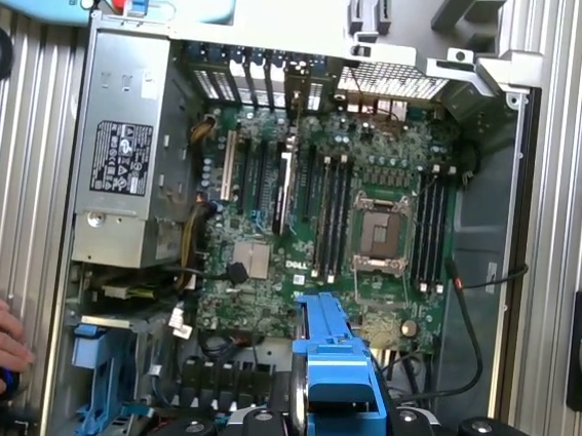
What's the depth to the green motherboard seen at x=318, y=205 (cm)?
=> The green motherboard seen at x=318, y=205 sits about 51.0 cm away.
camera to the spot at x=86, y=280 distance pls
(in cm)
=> Its depth is about 38.9 cm.
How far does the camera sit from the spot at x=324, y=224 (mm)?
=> About 506 mm.
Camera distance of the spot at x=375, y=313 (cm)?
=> It's 50.6 cm away.
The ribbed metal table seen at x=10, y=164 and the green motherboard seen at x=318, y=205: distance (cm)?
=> About 41.4 cm apart.
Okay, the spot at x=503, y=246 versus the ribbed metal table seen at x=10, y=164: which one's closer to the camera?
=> That would be the spot at x=503, y=246.
